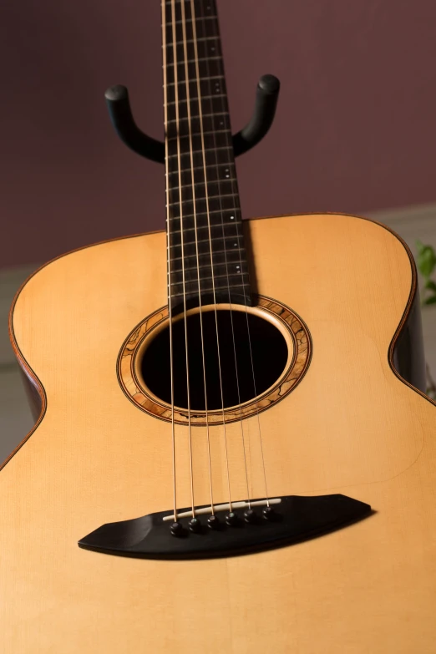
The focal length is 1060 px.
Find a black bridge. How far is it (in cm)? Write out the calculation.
Location: (224, 529)
Edge pixels: (78, 545), (369, 512)
Span in the image = sqrt((369 - 78)**2 + (545 - 512)**2) = 293 px
Physical span ~ 16.5 cm
Depth = focal length * physical span / span in the image = 1060 * 16.5 / 293 = 59.7 cm
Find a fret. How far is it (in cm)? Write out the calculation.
Location: (215, 288)
Edge pixels: (171, 295), (248, 286)
Span in the image = sqrt((248 - 171)**2 + (295 - 286)**2) = 78 px
Physical span ~ 5.4 cm
Depth = focal length * physical span / span in the image = 1060 * 5.4 / 78 = 73.4 cm
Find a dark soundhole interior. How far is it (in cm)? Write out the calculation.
Location: (229, 367)
Edge pixels: (142, 373), (286, 347)
Span in the image = sqrt((286 - 142)**2 + (373 - 347)**2) = 146 px
Physical span ~ 10.6 cm
Depth = focal length * physical span / span in the image = 1060 * 10.6 / 146 = 77.0 cm
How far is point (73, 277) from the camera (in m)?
0.781
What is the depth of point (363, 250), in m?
0.747
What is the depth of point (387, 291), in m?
0.716
